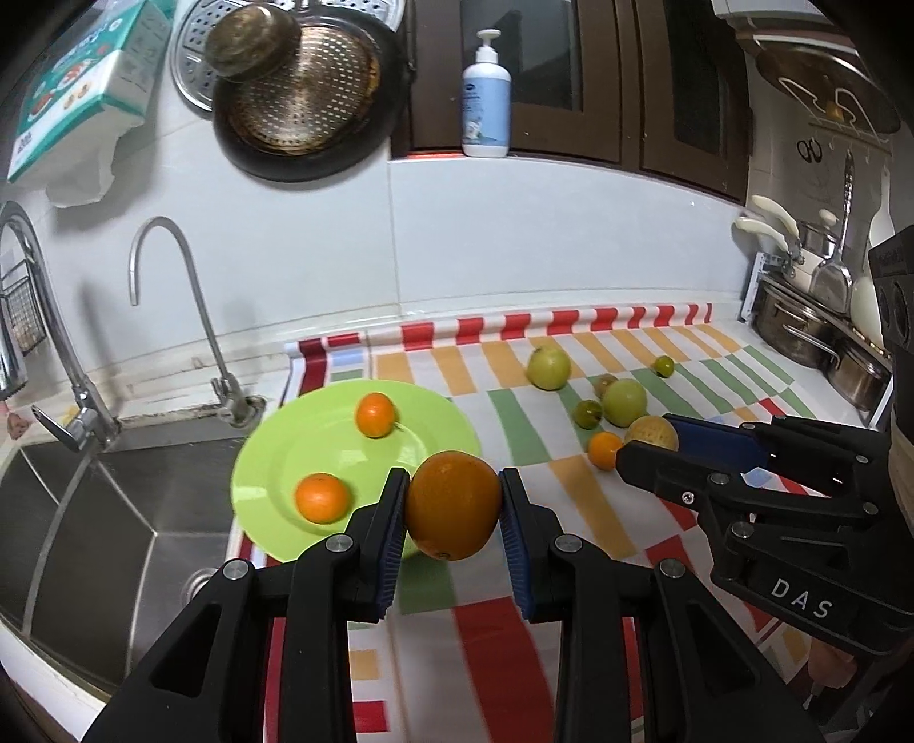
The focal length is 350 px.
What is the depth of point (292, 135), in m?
0.265
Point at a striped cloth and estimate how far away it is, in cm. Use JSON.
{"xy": [452, 666], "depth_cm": 16.3}
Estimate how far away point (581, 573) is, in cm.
6.8
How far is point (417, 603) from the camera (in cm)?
19.9
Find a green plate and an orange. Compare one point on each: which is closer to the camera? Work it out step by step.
Green plate: at (312, 434), depth ≈ 32.7 cm
Orange: at (455, 491), depth ≈ 10.0 cm
Compare the depths: 10.0 < 32.7
Closer to the camera: orange
